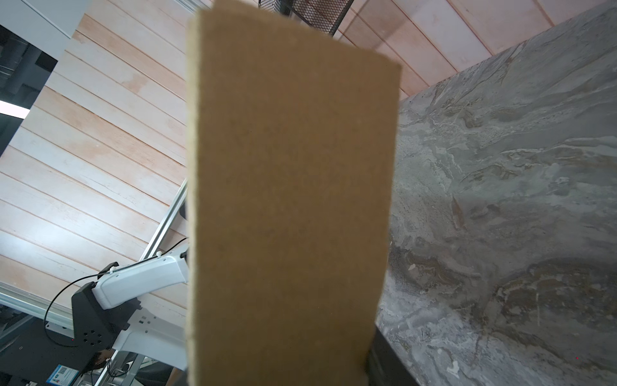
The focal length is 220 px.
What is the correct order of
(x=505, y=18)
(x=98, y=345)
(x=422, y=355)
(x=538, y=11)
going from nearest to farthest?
(x=422, y=355)
(x=538, y=11)
(x=505, y=18)
(x=98, y=345)

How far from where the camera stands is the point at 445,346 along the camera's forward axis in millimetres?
236

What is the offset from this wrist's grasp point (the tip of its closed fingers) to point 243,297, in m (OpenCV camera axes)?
(-0.011, -0.026, -0.042)

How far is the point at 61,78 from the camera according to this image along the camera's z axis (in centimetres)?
66.5

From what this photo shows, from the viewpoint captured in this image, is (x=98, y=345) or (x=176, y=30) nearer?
(x=98, y=345)

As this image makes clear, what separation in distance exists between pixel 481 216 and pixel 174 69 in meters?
0.885

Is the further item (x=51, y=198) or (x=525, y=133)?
(x=51, y=198)

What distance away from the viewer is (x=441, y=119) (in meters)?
0.416

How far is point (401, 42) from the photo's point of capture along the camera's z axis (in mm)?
464

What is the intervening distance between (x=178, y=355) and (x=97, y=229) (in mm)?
516

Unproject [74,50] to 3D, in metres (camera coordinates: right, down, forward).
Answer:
(-0.674, -0.400, 0.667)

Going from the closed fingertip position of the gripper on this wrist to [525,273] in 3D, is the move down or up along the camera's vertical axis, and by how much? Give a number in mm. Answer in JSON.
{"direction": "down", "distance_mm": 26}

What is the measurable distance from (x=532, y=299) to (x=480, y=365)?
0.074 meters

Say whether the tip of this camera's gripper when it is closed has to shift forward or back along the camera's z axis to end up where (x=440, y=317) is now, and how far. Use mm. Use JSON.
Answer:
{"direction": "forward", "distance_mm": 159}

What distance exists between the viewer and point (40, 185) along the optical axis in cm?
67.1

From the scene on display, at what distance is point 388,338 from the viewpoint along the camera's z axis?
0.980ft

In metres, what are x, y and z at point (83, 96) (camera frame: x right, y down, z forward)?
(-0.662, -0.274, 0.681)

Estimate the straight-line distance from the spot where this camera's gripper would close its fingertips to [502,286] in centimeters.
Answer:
24.9

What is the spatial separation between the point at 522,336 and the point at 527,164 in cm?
17.4

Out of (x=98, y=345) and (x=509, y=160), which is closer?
(x=509, y=160)

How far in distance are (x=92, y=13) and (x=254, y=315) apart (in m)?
1.017

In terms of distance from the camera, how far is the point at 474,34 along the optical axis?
0.374 m

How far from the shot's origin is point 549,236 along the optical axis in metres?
0.205

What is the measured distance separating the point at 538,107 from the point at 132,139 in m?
0.953

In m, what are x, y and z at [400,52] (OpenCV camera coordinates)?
(0.242, -0.285, 0.485)

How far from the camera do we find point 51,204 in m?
0.680

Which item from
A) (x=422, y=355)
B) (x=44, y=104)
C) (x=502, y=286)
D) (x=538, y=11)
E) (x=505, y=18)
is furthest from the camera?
(x=44, y=104)
